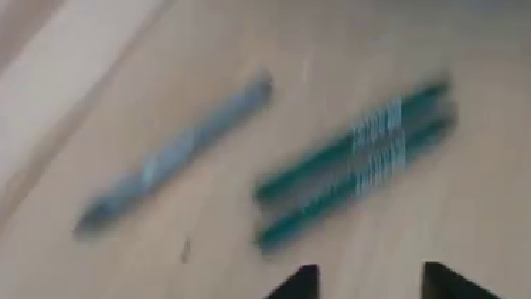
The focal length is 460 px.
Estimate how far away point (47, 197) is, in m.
0.164
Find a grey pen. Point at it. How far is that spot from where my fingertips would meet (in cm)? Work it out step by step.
Where the fingertips would meet: pixel (370, 282), depth ≈ 10.9 cm
Grey pen: pixel (174, 152), depth ≈ 16.9 cm
Forward = object depth - fingertip depth = 16.9 - 10.9 = 6.0 cm
Right of the fingertips ≈ -6.6 cm
Down from the fingertips ≈ -3.8 cm
Straight-line distance = √(forward² + right² + down²) = √(6.0² + (-6.6)² + (-3.8)²) = 9.7 cm
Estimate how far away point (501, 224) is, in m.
0.154
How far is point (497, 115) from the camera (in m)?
0.173
